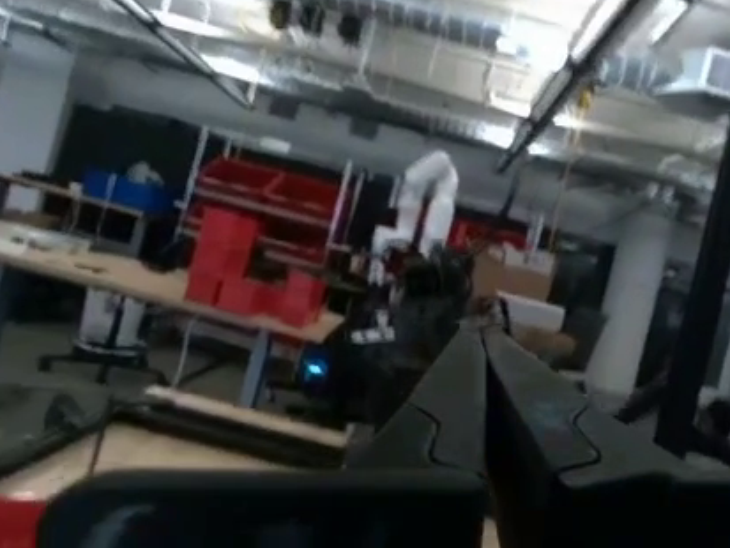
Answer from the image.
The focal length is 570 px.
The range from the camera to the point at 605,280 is 4.64 m.
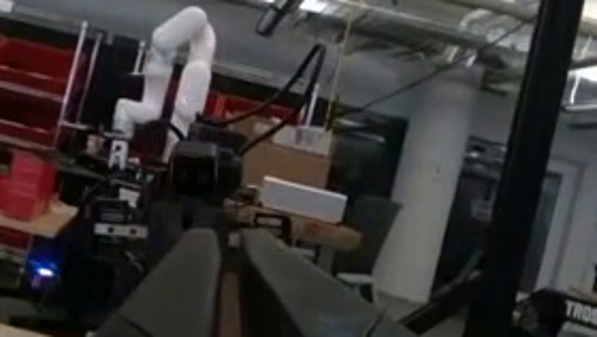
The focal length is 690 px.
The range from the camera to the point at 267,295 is 0.09 m.
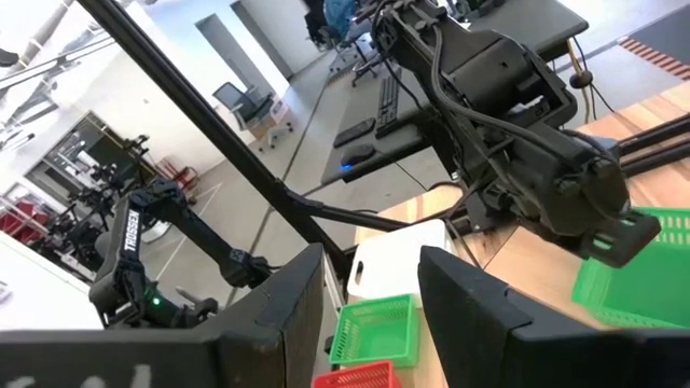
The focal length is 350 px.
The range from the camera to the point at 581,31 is 0.74 m.
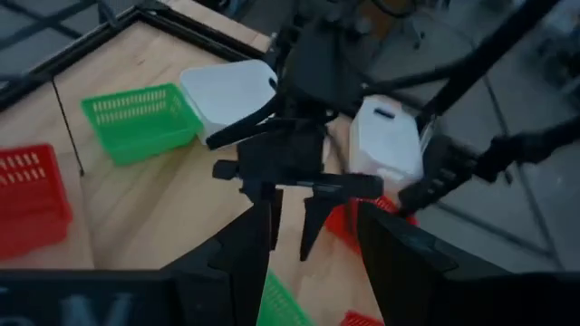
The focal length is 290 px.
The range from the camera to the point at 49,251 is 0.33 m.
